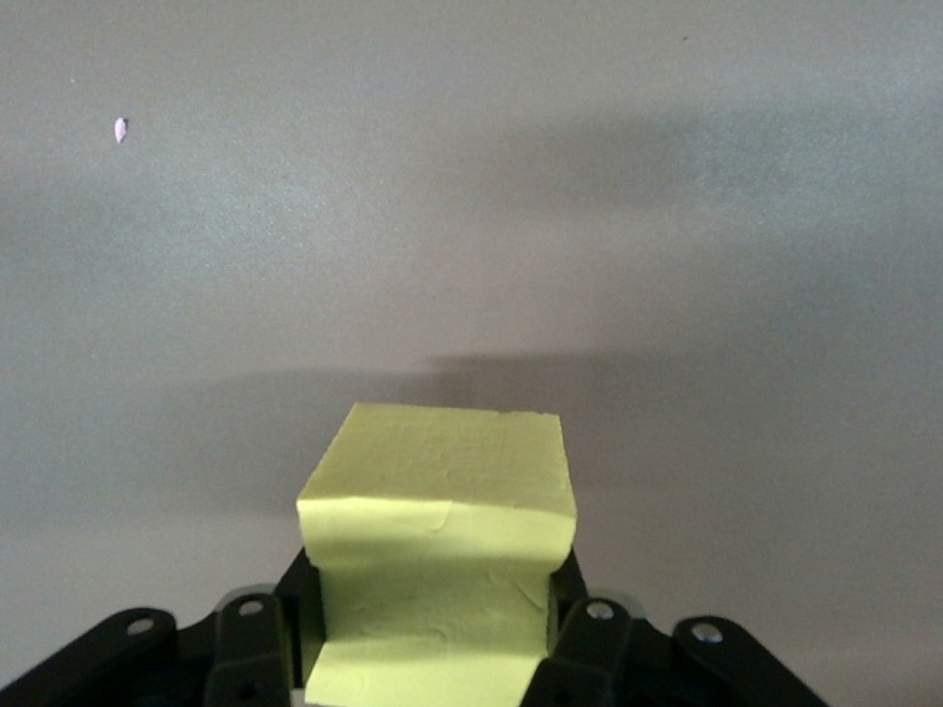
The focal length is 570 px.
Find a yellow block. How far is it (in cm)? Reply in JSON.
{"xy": [436, 511], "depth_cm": 12.5}
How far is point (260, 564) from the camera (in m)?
0.27
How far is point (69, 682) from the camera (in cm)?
9.1
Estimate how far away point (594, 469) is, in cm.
25.2
